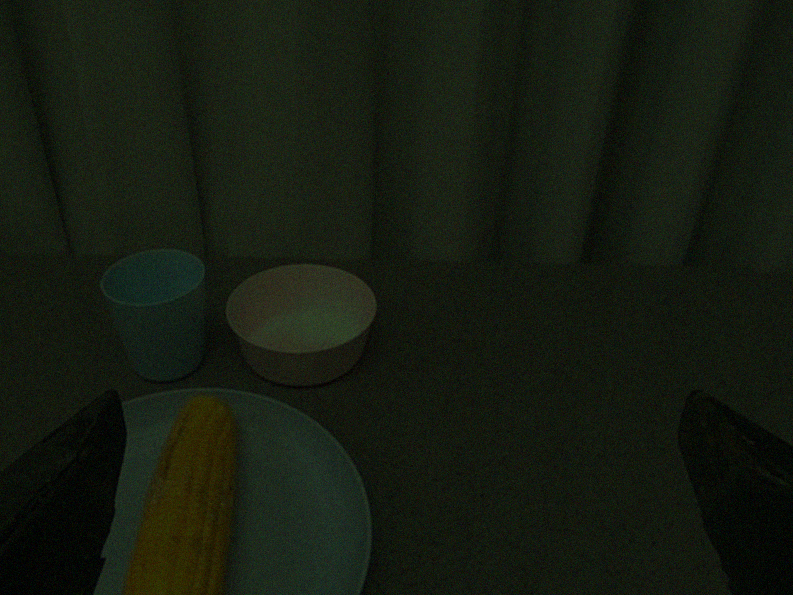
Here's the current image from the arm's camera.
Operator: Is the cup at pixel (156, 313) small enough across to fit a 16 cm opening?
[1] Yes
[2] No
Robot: [1] Yes
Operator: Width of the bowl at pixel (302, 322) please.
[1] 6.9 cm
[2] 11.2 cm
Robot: [2] 11.2 cm
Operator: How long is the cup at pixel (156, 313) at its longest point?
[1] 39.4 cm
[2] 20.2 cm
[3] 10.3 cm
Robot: [3] 10.3 cm
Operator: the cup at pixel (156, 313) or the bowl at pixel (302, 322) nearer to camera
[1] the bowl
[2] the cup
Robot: [2] the cup
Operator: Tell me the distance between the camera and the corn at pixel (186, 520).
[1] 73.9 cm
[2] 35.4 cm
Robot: [2] 35.4 cm
